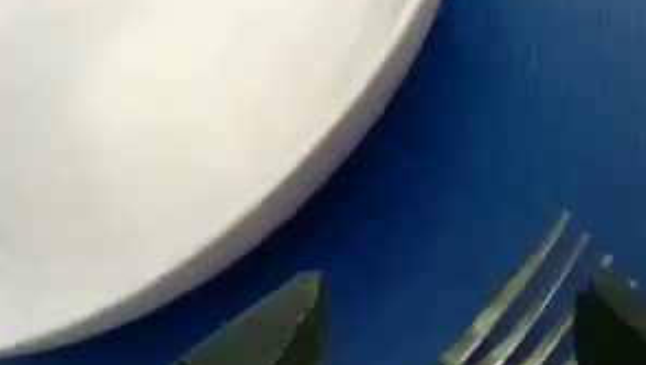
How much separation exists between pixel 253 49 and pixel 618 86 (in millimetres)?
114

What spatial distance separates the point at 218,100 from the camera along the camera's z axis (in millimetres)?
227

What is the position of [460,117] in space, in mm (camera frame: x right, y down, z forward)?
(36, -17, 185)

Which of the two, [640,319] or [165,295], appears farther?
[165,295]

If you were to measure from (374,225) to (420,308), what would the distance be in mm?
27

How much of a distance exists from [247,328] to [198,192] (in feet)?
0.428

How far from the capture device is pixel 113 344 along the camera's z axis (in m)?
0.204

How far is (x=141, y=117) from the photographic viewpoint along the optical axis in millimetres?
239

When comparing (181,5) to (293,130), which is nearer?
(293,130)

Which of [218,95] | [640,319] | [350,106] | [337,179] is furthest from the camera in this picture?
[218,95]

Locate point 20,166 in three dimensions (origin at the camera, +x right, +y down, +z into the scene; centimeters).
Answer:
(-10.1, -0.6, 25.3)

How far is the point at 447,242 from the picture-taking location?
0.560 feet

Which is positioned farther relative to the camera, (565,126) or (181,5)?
(181,5)

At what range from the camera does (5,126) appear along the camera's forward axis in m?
0.267

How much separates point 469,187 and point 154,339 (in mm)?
94

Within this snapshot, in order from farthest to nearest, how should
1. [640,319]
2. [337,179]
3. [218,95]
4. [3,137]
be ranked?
[3,137], [218,95], [337,179], [640,319]

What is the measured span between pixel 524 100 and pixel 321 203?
0.195 feet

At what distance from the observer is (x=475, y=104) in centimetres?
18.5

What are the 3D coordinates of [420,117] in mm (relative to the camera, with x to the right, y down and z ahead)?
(27, -17, 191)

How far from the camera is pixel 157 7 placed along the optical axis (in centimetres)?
26.3

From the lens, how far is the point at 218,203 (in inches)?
8.10

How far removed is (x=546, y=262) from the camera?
15.7 centimetres

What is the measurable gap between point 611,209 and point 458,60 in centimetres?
6.2
